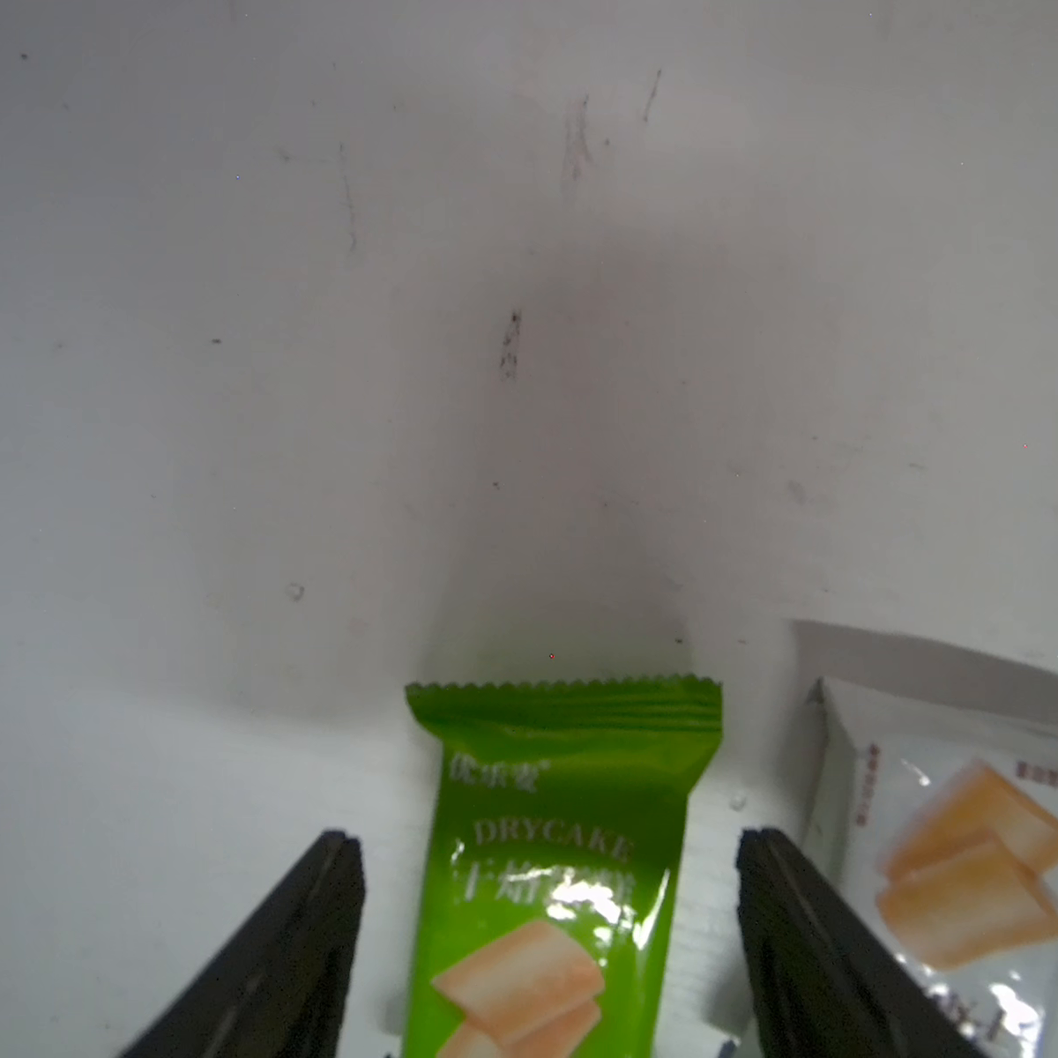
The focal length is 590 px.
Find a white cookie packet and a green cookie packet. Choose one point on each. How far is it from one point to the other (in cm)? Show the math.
White cookie packet: at (958, 817), depth ≈ 9.7 cm
Green cookie packet: at (576, 765), depth ≈ 10.2 cm
Difference across the image ≈ 6.3 cm
Depth difference = 10.2 − 9.7 = 0.5 cm
Straight-line distance = √(difference across the image² + depth difference²) = √(6.3² + 0.5²) = 6.3 cm
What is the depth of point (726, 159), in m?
0.105
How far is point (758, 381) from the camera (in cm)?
10.7
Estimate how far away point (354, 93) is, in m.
0.108
